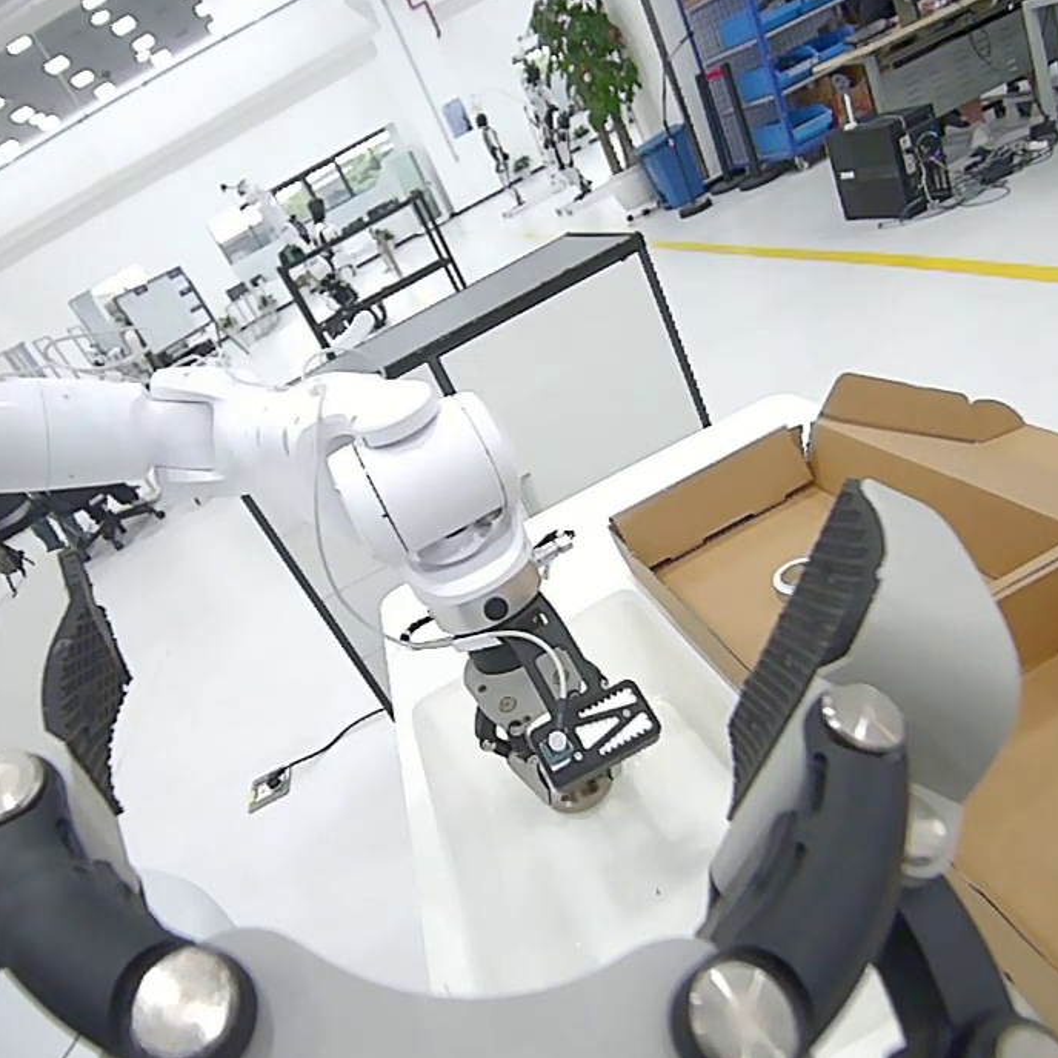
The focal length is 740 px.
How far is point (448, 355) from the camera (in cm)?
113.8
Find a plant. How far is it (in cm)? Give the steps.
Position in the image: (582, 43)
Endpoints: (562, 85), (625, 47)
Size in the image = √((625 − 562)² + (85 − 47)²) = 74 px
Real size ≈ 48.1 cm
Depth = focal length × real size / size in the image = 740 × 48.1 / 74 = 481.0 cm
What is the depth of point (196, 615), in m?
3.452
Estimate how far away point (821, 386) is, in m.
2.441
